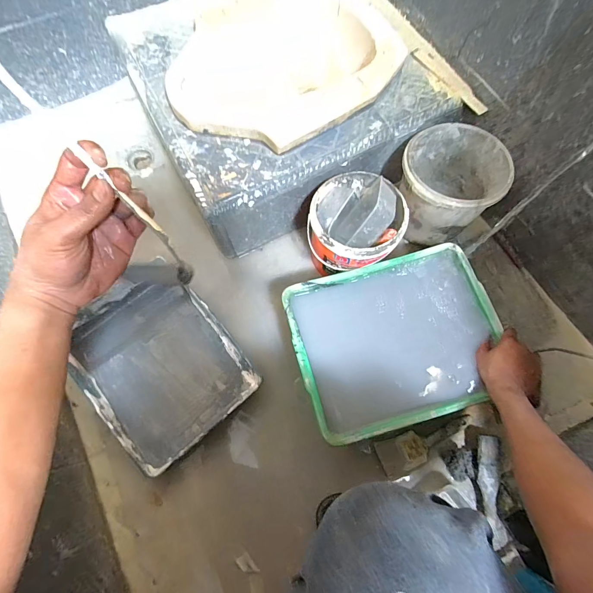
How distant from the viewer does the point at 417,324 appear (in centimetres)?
66.0

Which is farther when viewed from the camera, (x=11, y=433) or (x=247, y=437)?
(x=247, y=437)

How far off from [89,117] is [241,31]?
498mm

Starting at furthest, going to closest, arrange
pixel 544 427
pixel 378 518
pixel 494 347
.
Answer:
pixel 494 347 > pixel 544 427 > pixel 378 518

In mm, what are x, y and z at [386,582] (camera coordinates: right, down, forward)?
(56, 178, 208)

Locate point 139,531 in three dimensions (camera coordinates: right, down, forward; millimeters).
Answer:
(-296, 441, 628)

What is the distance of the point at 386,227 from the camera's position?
2.063 feet

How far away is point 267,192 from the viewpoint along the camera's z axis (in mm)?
660

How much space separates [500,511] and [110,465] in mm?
764

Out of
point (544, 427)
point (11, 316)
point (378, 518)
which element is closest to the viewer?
point (378, 518)

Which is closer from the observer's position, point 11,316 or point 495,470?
point 11,316

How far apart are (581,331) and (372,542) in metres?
0.76

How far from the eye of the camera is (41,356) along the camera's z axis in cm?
29.1

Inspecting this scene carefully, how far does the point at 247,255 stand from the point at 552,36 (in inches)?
27.39

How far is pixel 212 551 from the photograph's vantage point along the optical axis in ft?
2.09

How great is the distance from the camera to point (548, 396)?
70.8 centimetres

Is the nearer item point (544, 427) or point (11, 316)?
point (11, 316)

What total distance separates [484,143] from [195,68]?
63.1cm

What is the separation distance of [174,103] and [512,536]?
1.06 metres

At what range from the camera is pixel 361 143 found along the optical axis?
68.8 centimetres

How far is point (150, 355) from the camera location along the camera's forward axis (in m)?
0.73

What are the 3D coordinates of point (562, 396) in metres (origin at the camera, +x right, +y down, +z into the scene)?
(0.554, 0.208, 0.696)

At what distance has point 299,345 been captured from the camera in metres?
0.63
